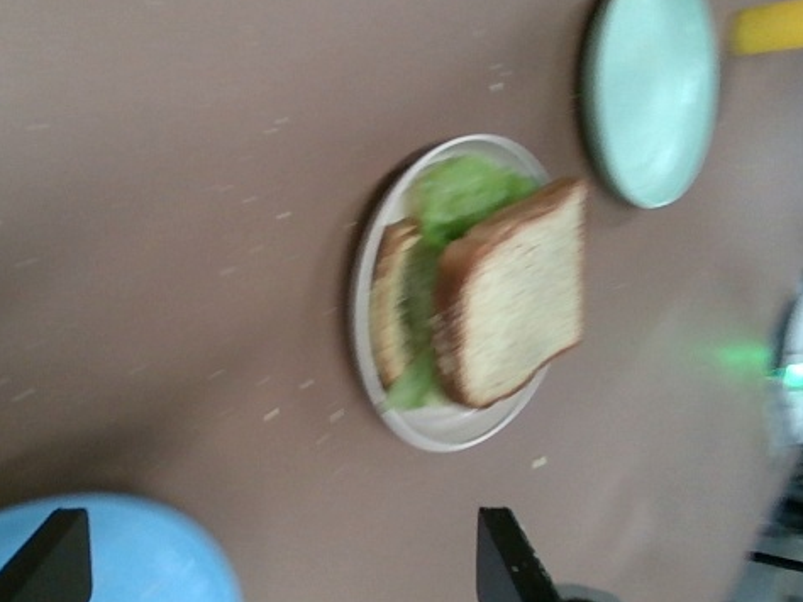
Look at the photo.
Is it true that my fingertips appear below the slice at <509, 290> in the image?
yes
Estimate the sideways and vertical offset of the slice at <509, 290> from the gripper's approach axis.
right by 11.2 centimeters and up by 3.5 centimeters
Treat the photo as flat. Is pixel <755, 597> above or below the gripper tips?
below
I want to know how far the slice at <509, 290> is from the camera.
around 36.7 centimeters
